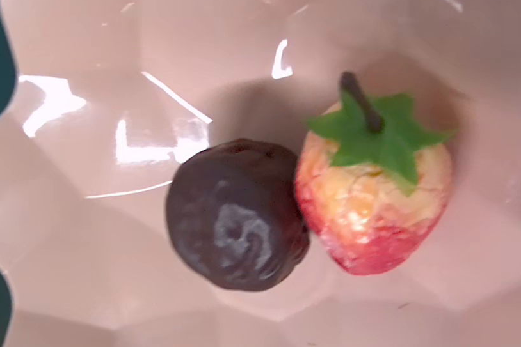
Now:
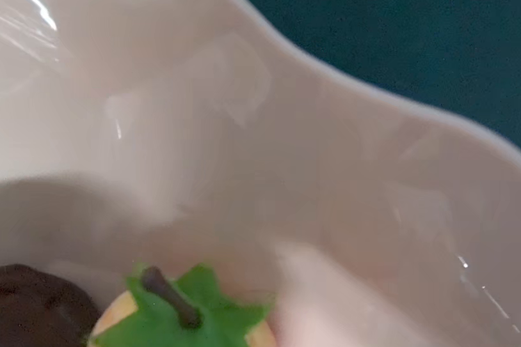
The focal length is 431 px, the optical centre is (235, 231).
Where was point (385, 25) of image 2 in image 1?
out of view
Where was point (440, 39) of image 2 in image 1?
out of view
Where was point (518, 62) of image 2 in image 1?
out of view
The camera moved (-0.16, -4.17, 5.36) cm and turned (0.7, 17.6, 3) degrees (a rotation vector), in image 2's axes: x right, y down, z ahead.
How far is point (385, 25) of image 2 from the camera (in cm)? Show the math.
Match in image 1: out of view, so can't triangulate
Depth by eye ≈ 12.8 cm
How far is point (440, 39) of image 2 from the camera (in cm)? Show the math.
Match in image 1: out of view, so can't triangulate
Depth by eye ≈ 12.8 cm
